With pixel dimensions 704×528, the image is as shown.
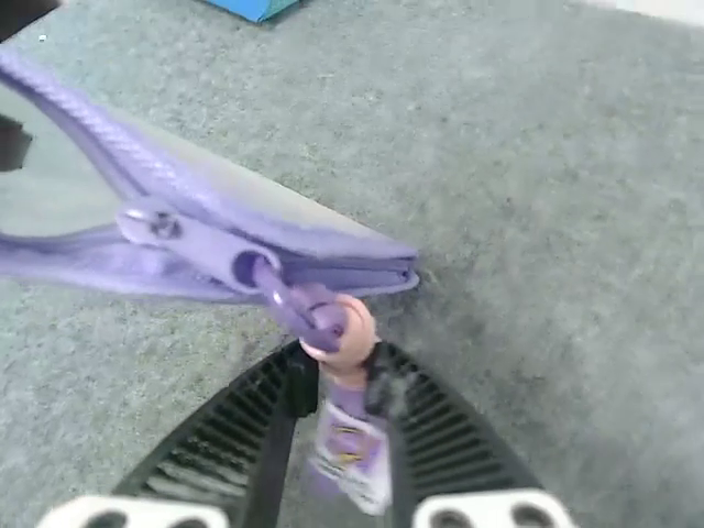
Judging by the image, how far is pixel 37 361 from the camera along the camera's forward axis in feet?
0.92

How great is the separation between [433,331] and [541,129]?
16.4 centimetres

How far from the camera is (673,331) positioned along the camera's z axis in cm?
24.3

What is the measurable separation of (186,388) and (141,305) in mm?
65

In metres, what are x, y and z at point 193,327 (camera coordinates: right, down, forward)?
(-0.095, 0.035, 0.279)

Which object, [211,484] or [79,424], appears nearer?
[211,484]

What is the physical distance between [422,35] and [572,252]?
0.23 meters

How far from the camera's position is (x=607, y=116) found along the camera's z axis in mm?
328

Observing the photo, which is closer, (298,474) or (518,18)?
(298,474)

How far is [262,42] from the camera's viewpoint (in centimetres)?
42.8

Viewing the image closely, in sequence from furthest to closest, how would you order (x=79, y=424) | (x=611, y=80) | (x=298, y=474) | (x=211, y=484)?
(x=611, y=80) → (x=79, y=424) → (x=298, y=474) → (x=211, y=484)

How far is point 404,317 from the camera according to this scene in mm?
265

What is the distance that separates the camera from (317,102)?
0.37m

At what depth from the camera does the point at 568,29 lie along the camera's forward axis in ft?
1.26

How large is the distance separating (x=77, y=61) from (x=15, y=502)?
0.38m

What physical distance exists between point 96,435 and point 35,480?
34 millimetres

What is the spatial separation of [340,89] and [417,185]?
116 millimetres

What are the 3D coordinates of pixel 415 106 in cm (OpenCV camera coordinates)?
(3.8, -11.4, 35.8)

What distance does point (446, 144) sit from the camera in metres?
0.33

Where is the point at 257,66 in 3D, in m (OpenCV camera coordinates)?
(-0.087, -0.163, 0.410)

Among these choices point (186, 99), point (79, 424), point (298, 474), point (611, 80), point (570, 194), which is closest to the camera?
point (298, 474)

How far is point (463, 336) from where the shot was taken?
0.837ft

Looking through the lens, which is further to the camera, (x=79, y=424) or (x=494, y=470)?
(x=79, y=424)
